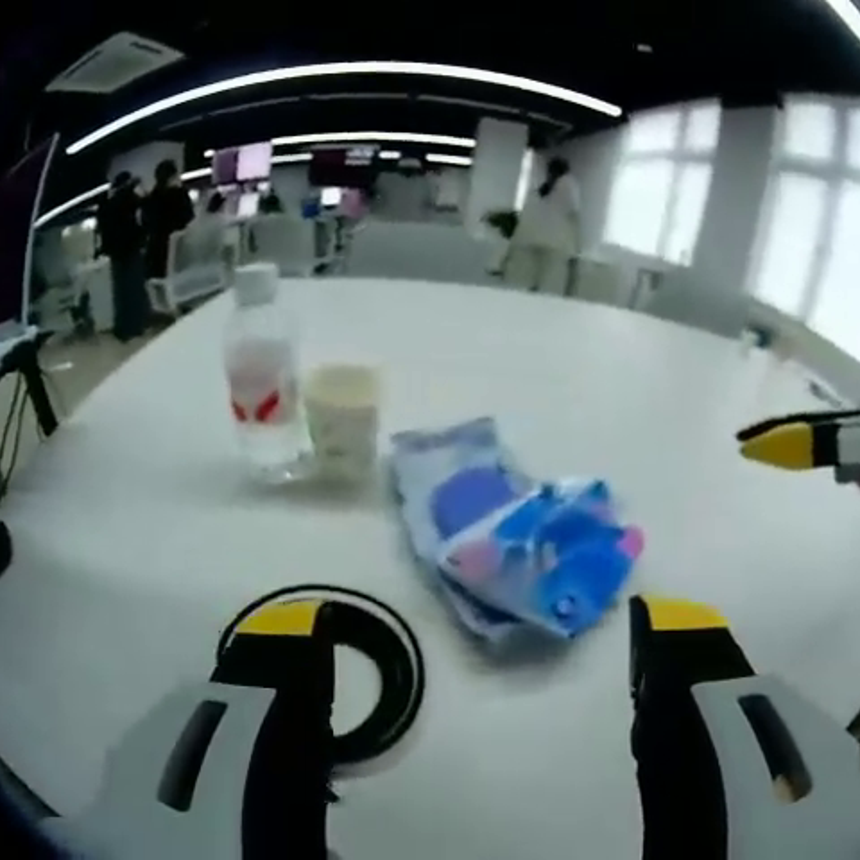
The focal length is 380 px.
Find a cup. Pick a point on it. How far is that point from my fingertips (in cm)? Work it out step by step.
Where the fingertips would meet: at (463, 588), depth ≈ 12.4 cm
Cup: at (339, 393), depth ≈ 27.9 cm
Forward = object depth − fingertip depth = 27.9 − 12.4 = 15.5 cm
Right of the fingertips ≈ -9.9 cm
Down from the fingertips ≈ -8.8 cm
Total distance = √(forward² + right² + down²) = √(15.5² + (-9.9)² + (-8.8)²) = 20.4 cm
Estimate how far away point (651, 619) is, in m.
0.090
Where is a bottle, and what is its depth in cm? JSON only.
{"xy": [260, 353], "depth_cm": 23.2}
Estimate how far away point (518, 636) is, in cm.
21.7
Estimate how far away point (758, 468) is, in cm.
43.3
